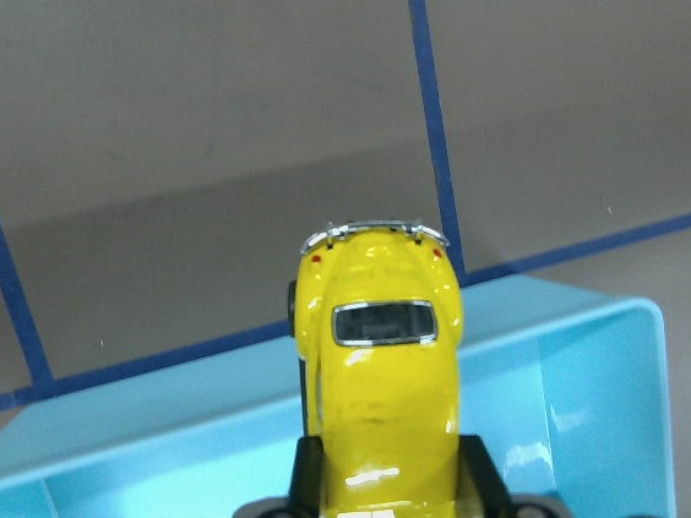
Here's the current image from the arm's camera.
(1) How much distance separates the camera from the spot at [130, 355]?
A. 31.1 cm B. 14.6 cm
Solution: A
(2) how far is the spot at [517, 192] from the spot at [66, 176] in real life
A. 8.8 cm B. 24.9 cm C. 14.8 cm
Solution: B
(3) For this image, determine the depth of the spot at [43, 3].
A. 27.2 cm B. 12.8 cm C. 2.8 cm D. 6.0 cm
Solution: A
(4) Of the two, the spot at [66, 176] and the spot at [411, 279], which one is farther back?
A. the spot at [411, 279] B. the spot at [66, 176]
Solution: B
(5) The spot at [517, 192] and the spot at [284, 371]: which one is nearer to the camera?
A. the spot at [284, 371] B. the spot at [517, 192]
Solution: A
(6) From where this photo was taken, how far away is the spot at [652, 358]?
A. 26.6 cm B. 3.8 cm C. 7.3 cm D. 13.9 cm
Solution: A
